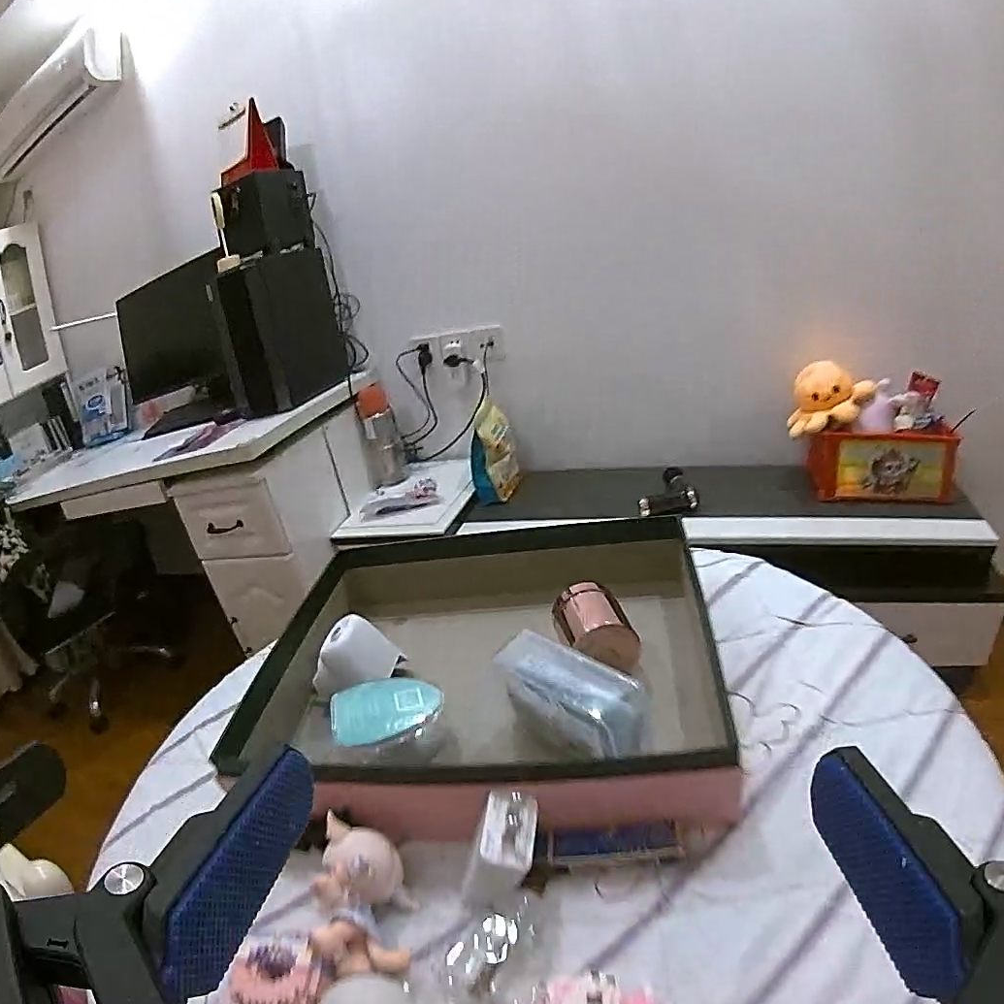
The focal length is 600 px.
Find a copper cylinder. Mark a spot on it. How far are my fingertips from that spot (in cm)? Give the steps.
Where the fingertips would meet: at (562, 748), depth ~ 12.9 cm
Copper cylinder: at (588, 615), depth ~ 35.8 cm
Forward = object depth - fingertip depth = 35.8 - 12.9 = 22.9 cm
Right of the fingertips ~ 1.7 cm
Down from the fingertips ~ -1.7 cm
Straight-line distance = sqrt(forward**2 + right**2 + down**2) = sqrt(22.9**2 + 1.7**2 + (-1.7)**2) = 23.0 cm
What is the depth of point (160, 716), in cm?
149.2
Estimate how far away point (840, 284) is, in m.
1.133
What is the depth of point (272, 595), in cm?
126.1
